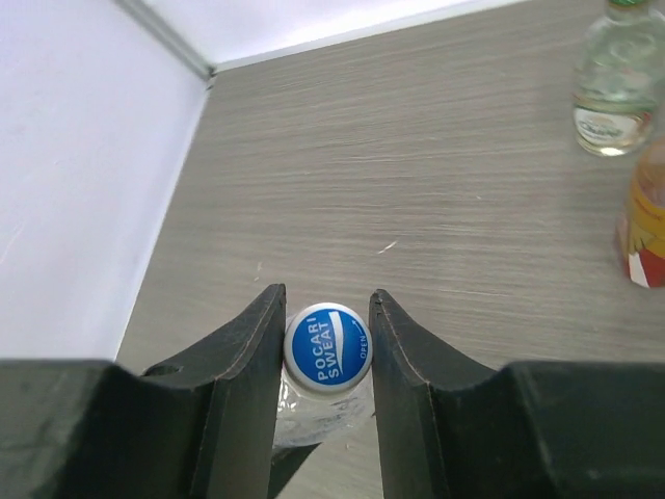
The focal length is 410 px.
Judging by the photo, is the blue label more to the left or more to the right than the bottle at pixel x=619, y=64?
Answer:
left
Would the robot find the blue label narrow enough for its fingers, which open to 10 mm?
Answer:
no
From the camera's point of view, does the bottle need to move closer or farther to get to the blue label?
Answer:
closer
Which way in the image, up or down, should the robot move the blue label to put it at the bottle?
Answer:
up
